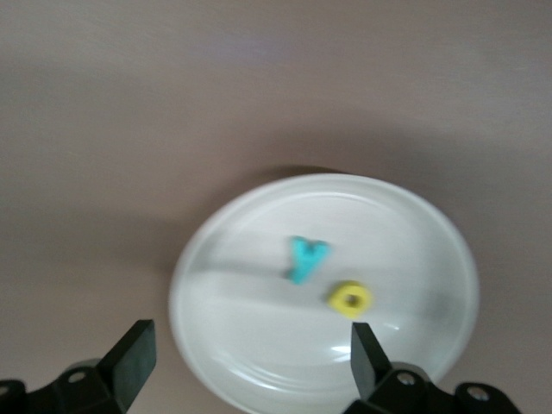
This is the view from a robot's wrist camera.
<question>What's the camera's distance to point 498,135? (in cm)</question>
<answer>20.7</answer>
<question>How far apart, point to point, are point 321,139 and point 517,53? (in cm)</question>
<answer>12.3</answer>
<question>Which is more close to camera, point 147,352 or point 519,47?</question>
<answer>point 147,352</answer>
<question>Tell me how far into the scene point 510,125 sits, measured from the camera. (in cm)</question>
<answer>20.5</answer>
<question>Distance of point 517,53 from the lens? (in cm)</question>
<answer>19.2</answer>
<question>If I drew a straight line from point 339,373 to point 498,135, how long would it be? (in cm)</question>
<answer>20.4</answer>
